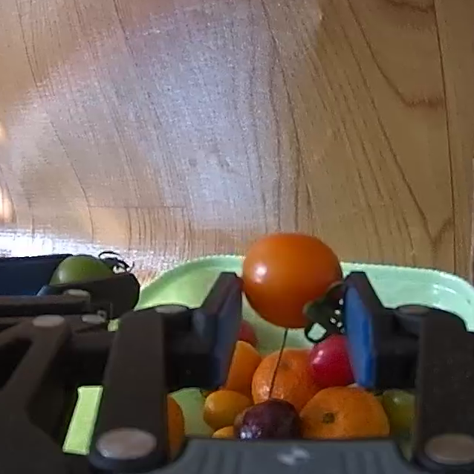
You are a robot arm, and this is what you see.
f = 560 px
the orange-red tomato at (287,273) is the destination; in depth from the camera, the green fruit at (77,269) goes closer
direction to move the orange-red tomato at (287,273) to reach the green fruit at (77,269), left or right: left
